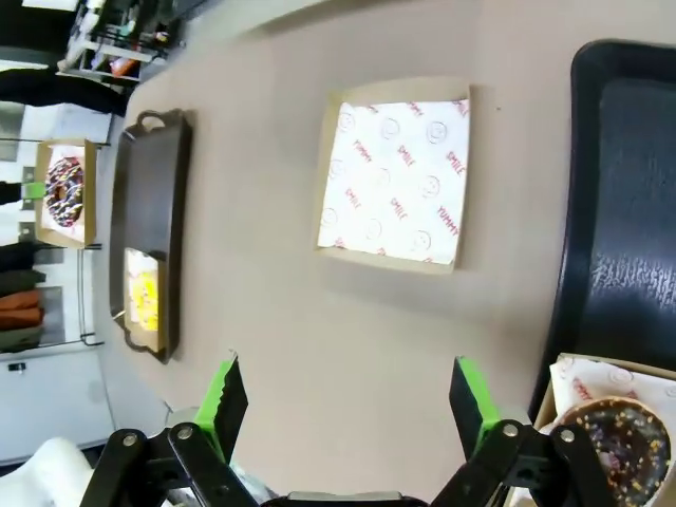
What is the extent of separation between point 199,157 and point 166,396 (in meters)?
0.411

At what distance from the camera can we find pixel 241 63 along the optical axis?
1.453ft

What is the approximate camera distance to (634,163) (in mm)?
192

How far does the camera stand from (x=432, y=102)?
0.931 feet

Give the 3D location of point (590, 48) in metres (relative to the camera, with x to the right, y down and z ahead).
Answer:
(0.165, -0.140, 0.184)

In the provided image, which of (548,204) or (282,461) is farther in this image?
(282,461)

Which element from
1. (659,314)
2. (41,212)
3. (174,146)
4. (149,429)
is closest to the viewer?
(659,314)

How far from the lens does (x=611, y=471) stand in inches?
6.91

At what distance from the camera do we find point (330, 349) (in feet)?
1.191

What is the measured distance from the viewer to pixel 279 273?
40.2 centimetres

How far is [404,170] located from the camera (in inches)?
12.11

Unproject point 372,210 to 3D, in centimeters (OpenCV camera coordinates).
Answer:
(2.8, -4.4, 32.7)

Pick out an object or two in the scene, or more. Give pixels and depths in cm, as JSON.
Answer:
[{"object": "empty cardboard box", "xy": [393, 175], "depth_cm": 31.3}]

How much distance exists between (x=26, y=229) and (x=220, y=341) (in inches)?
147.88

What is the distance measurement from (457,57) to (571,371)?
0.814 feet

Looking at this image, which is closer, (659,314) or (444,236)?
(659,314)

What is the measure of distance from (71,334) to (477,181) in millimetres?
4144

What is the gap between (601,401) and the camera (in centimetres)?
18.9
